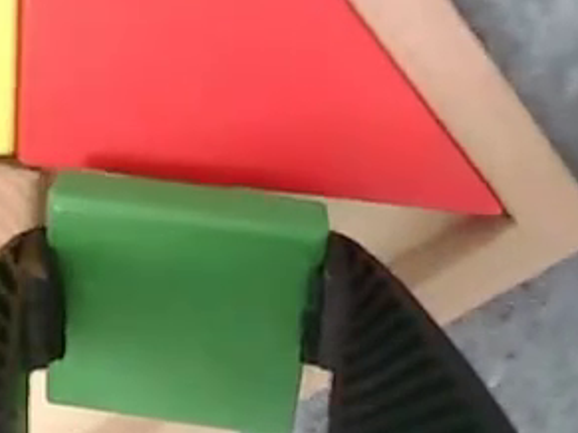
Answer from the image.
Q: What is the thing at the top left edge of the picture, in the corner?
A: A yellow piece
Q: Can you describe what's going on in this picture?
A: A black gripper holds a green block over a light wooden frame that has a large red piece in it, with a bit of yellow at the edge and a grey surface beyond.
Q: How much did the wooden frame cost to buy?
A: I can't tell the frame's cost from the photo.
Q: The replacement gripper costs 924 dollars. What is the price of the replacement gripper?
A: 924 dollars
Q: So which is further, the square wooden tray @ x=517, y=215 or the red triangle @ x=183, y=22?
A: The square wooden tray is the farther one.
